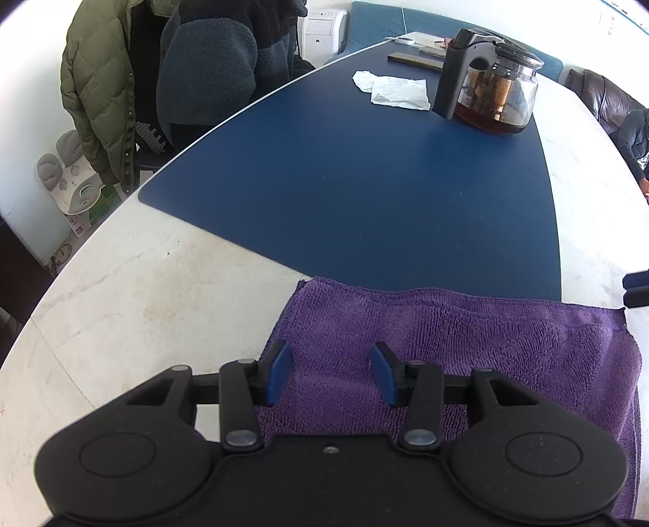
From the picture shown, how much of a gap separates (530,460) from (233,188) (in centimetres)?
28.5

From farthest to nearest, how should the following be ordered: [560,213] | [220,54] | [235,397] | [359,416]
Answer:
1. [220,54]
2. [560,213]
3. [359,416]
4. [235,397]

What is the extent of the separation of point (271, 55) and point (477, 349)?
2.301 ft

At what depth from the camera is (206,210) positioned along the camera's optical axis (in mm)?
249

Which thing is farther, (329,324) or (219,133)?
(219,133)

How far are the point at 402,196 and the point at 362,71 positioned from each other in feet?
1.22

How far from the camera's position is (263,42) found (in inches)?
19.98

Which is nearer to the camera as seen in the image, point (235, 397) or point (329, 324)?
point (235, 397)

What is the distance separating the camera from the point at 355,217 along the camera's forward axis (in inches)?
9.59

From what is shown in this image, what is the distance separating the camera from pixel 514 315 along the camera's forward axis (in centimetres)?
17.9

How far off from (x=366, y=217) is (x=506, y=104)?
28.1 cm

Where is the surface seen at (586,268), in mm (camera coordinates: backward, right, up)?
(-216, 249, 10)

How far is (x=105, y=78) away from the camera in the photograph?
1.652ft

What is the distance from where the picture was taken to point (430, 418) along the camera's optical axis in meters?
0.07

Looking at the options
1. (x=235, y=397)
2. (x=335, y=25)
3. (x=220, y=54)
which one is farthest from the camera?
(x=335, y=25)

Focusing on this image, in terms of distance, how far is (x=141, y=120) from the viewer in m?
0.69

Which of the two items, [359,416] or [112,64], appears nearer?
[359,416]

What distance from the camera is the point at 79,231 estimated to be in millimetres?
1296

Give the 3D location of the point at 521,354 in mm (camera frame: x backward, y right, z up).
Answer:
(-163, 123, -49)

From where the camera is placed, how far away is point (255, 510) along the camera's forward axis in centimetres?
4.0

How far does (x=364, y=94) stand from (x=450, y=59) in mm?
161

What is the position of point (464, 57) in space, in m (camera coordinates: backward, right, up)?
(-0.252, 0.153, 0.250)

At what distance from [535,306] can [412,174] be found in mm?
170
